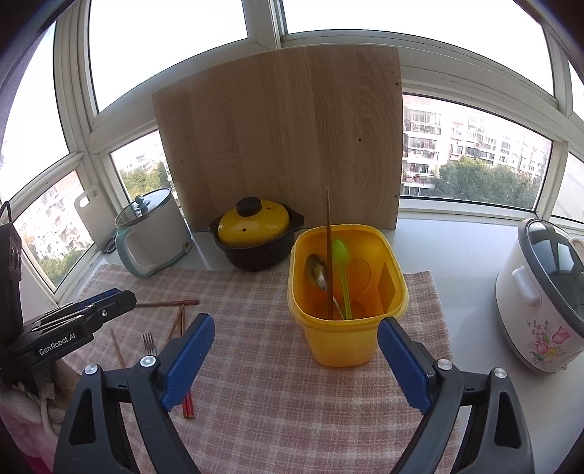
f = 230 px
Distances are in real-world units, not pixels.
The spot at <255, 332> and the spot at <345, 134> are 39.3 centimeters apart.
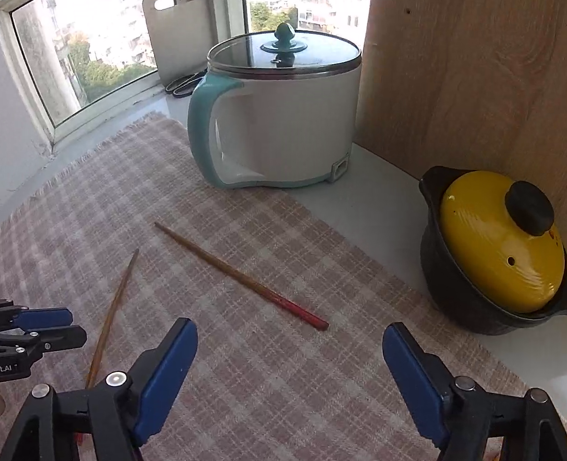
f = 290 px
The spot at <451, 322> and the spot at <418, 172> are 20.1 centimeters apart.
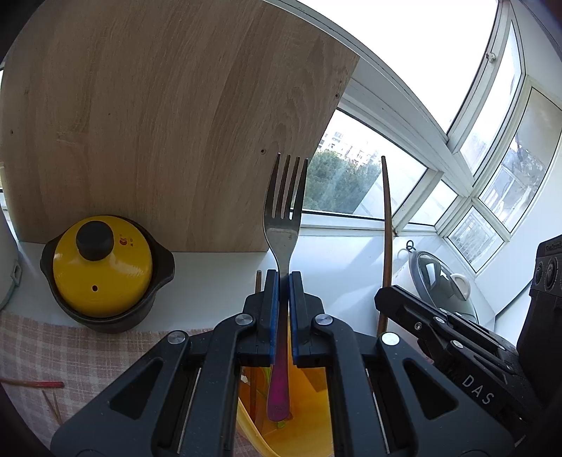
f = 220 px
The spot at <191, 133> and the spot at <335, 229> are 50.2 centimeters apart.
